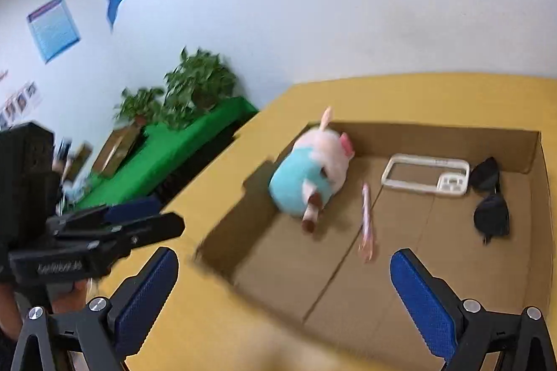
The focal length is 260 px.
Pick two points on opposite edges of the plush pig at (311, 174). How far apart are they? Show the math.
Actual size: about 16.1 cm
Opposite edges: (286, 213), (338, 133)
Size in pixels = sqrt((338 - 286)^2 + (213 - 133)^2) = 95 px
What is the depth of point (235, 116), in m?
1.33
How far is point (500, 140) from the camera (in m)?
0.29
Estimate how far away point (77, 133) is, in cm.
178.2
